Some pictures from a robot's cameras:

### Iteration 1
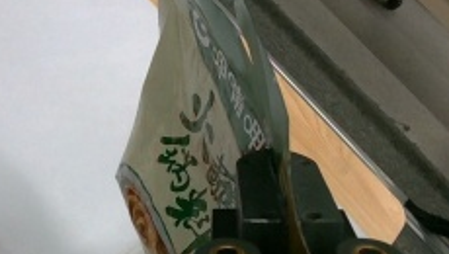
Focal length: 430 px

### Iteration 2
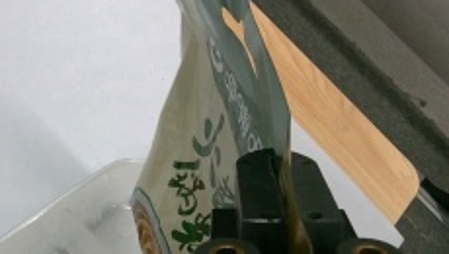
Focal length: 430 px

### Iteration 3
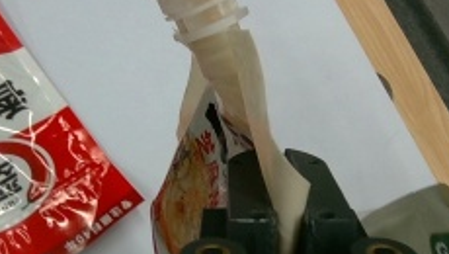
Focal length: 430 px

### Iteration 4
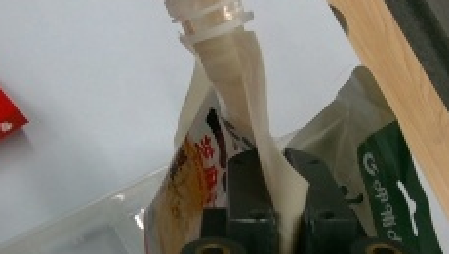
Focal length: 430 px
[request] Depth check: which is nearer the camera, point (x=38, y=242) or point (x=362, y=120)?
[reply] point (x=362, y=120)
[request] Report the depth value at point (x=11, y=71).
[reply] about 11.7 inches
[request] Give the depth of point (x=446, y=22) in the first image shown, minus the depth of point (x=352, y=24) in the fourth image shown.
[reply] 33.4 inches
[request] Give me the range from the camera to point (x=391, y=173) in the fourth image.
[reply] about 7.3 inches
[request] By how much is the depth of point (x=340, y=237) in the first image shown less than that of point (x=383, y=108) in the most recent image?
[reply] 3.9 inches
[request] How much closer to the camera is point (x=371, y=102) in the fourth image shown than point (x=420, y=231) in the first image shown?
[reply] 43.0 inches
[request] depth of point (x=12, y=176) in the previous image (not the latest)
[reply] about 12.1 inches
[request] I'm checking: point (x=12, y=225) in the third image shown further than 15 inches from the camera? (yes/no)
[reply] no
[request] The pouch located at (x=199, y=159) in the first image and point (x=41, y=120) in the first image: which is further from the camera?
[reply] point (x=41, y=120) in the first image
